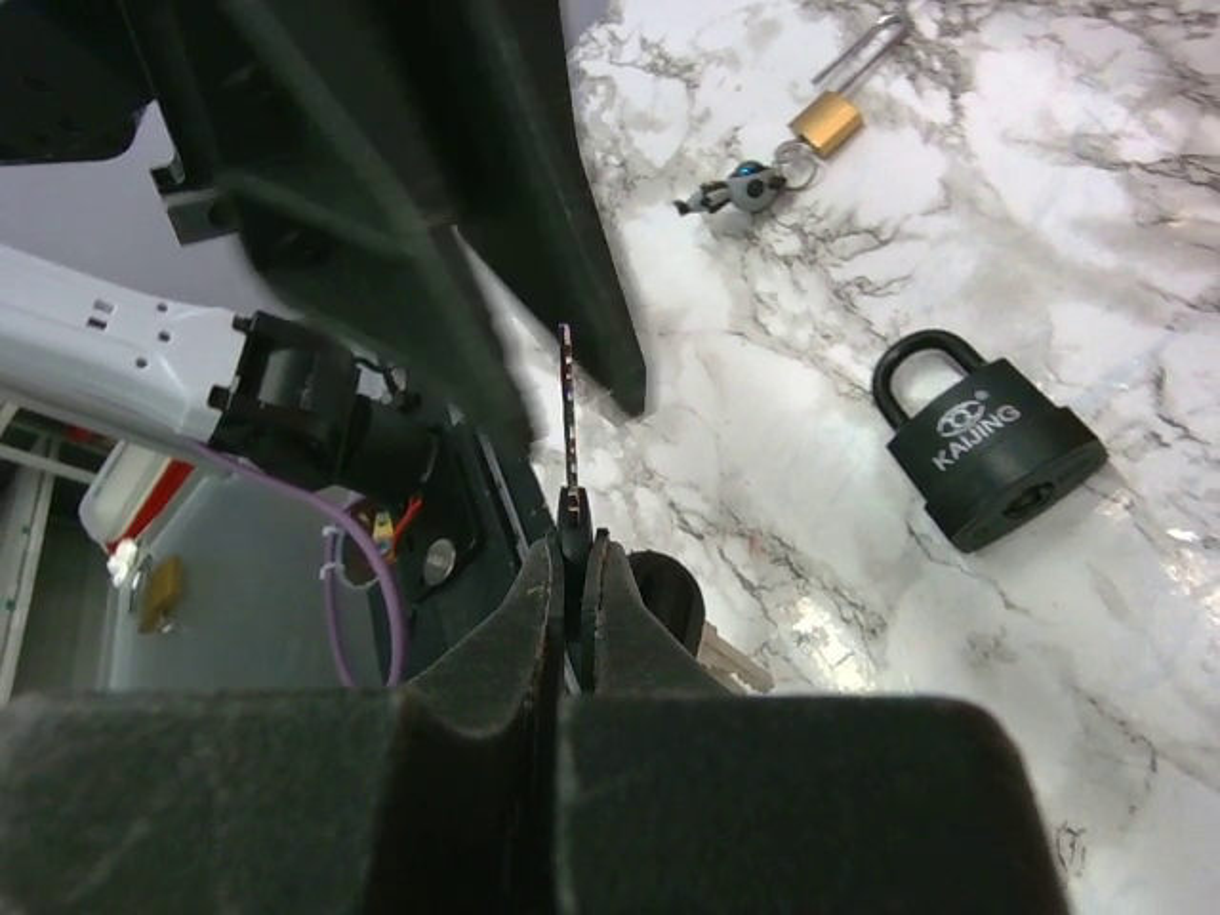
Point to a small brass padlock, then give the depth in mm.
(824,119), 379 mm
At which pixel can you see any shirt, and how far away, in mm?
I can't find the shirt in this picture.
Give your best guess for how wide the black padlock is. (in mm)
52 mm
